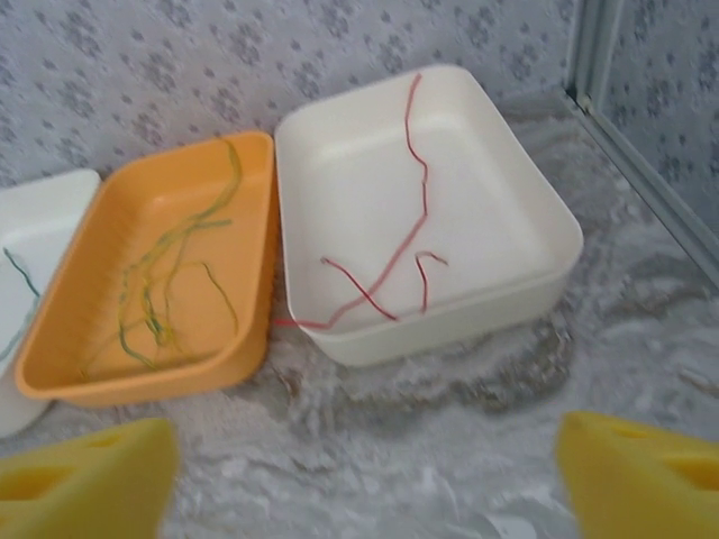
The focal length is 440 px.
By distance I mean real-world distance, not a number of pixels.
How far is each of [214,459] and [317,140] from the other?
0.411 m

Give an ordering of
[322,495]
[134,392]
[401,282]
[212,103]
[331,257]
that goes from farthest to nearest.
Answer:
1. [212,103]
2. [331,257]
3. [401,282]
4. [134,392]
5. [322,495]

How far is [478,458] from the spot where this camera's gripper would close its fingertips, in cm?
28.8

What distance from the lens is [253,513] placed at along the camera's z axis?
357mm

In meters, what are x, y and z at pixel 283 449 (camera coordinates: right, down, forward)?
(-0.068, 0.158, 0.383)

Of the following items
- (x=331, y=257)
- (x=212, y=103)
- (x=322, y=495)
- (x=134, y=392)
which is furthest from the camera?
(x=212, y=103)

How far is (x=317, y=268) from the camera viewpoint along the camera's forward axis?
1.601 ft

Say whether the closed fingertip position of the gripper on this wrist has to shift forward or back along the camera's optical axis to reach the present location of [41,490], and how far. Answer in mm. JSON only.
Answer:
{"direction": "back", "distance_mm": 21}

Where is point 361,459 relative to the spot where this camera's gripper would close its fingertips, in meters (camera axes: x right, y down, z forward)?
(-0.001, 0.122, 0.269)

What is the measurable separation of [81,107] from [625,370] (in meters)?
0.683

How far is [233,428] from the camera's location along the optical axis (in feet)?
1.334

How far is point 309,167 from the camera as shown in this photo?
59.9cm

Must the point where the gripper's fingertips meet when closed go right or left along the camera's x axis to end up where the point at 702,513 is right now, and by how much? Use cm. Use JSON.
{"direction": "right", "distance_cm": 4.3}

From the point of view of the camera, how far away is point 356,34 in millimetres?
543

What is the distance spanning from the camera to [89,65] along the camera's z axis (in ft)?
1.735

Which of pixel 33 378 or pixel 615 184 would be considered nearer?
pixel 33 378

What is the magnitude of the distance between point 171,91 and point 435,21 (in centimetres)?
34.9

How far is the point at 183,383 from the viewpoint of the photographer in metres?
0.387

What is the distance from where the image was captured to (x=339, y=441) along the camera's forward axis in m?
0.376

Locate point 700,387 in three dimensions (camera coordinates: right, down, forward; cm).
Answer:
(26.2, 9.1, 33.5)

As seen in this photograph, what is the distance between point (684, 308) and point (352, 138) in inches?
16.97

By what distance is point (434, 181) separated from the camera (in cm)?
54.0

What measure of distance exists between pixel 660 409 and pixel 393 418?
0.679 ft

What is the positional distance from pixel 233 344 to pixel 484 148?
0.373 m

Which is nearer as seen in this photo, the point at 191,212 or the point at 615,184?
the point at 615,184

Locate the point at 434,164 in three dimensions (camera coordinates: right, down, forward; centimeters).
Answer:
(9.3, -13.5, 55.9)

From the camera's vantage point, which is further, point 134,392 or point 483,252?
point 483,252
